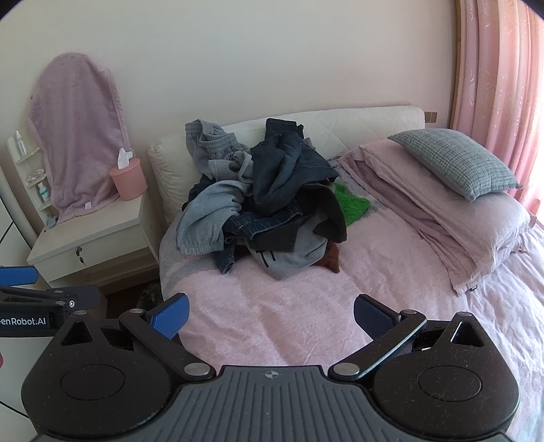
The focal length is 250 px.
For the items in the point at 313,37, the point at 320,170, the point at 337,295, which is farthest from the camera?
the point at 313,37

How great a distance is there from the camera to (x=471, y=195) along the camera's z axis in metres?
0.574

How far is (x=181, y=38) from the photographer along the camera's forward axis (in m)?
0.786

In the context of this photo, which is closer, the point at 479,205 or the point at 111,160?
the point at 479,205

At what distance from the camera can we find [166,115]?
3.207 feet

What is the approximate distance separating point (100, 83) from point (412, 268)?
4.215ft

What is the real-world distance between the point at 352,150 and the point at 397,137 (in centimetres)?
24.6

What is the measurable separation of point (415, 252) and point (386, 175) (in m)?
0.347

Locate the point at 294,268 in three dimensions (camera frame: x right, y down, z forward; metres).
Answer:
(0.080, 0.097, 0.688)

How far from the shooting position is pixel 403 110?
47.19 inches

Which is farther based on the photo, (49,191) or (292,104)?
(292,104)

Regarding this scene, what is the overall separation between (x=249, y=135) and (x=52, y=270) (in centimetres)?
101.4

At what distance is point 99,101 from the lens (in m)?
0.746

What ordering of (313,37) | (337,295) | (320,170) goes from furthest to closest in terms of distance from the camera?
(313,37) → (320,170) → (337,295)

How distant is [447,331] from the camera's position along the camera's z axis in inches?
2.52

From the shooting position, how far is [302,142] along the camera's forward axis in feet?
2.614

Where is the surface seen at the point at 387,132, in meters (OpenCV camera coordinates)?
(0.633, -0.522, 1.136)

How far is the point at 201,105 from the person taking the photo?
101.2 centimetres

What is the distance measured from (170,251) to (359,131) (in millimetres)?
1011

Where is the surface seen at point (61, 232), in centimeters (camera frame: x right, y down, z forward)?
(-82.7, 0.1, 77.9)

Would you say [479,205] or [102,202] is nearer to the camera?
[479,205]

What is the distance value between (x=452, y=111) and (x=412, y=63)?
61.0 cm

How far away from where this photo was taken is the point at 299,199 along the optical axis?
0.771 meters
